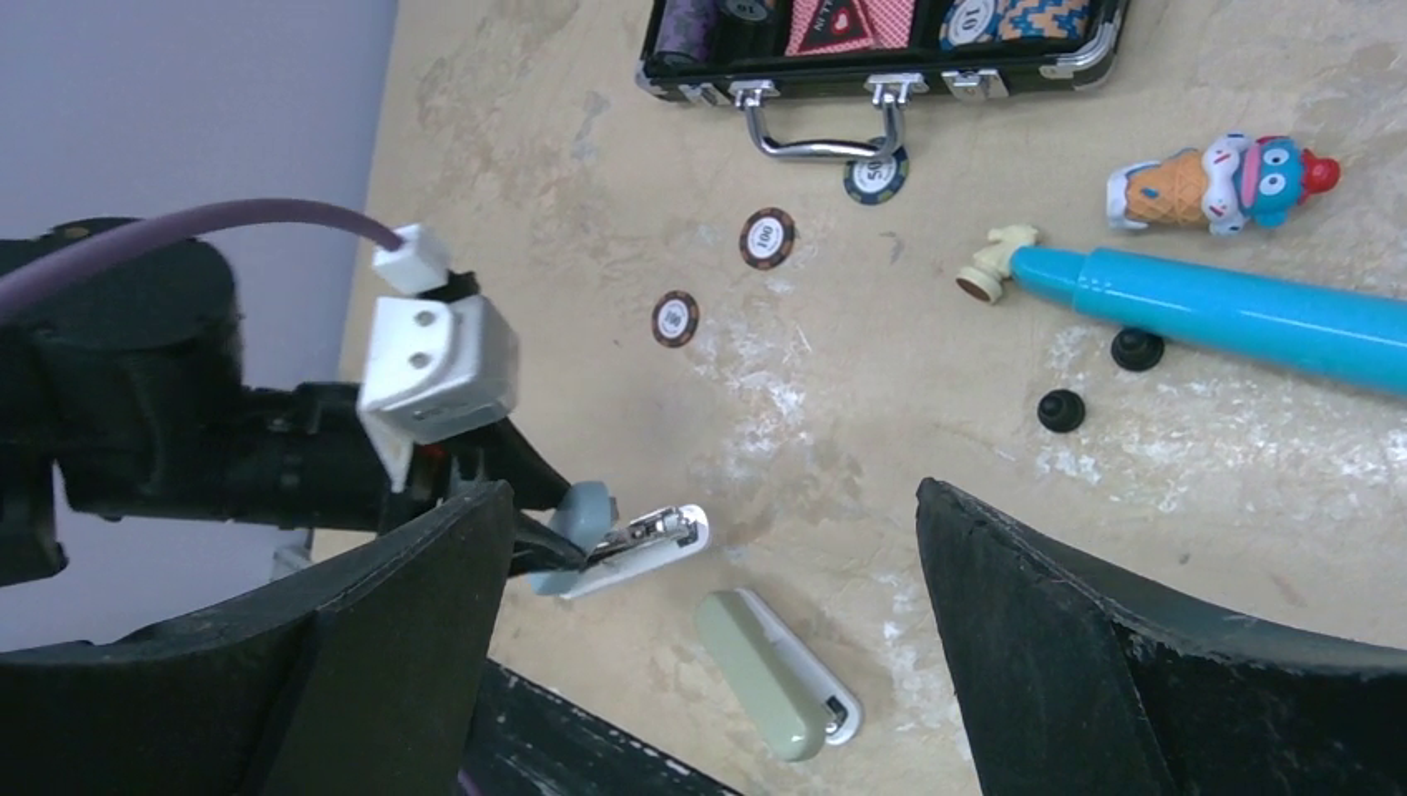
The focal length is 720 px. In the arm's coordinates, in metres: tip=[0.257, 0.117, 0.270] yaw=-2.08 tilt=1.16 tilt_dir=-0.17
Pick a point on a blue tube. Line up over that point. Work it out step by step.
Blue tube: at (1321, 330)
Going straight down, the gripper lands at: (1030, 558)
Offset right in the picture: about 0.122 m
Offset up in the picture: about 0.079 m
Picture right, in the arm's axes = (cos(yaw), sin(yaw)) = (cos(-2.08), sin(-2.08)) = (-0.487, -0.873)
Picture up, in the arm's axes = (-sin(yaw), cos(yaw)) = (0.873, -0.487)
Move = offset right * picture right + offset up * picture up = 0.122 * (-0.487, -0.873) + 0.079 * (0.873, -0.487) = (0.010, -0.145) m
New position = tip + move = (0.257, 0.117) + (0.010, -0.145) = (0.267, -0.028) m
Distance to move = sqrt(0.010^2 + (-0.145)^2) = 0.145 m
Lined up to begin with (within 0.02 m)? 0.145 >= 0.02, so no
